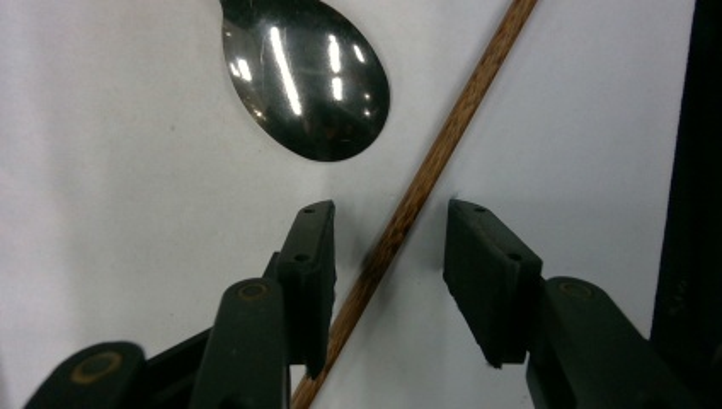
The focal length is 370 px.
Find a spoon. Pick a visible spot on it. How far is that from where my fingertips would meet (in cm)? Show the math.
Where the fingertips would meet: pixel (392, 229), depth ≈ 11.4 cm
Spoon: pixel (309, 80), depth ≈ 10.4 cm
Ahead = object depth - fingertip depth = 10.4 - 11.4 = -1.0 cm
Right of the fingertips ≈ -2.4 cm
Down from the fingertips ≈ -4.2 cm
Straight-line distance = √(ahead² + right² + down²) = √((-1.0)² + (-2.4)² + (-4.2)²) = 4.9 cm
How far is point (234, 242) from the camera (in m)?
0.117
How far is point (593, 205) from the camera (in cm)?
10.6
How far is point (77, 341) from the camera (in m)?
0.129
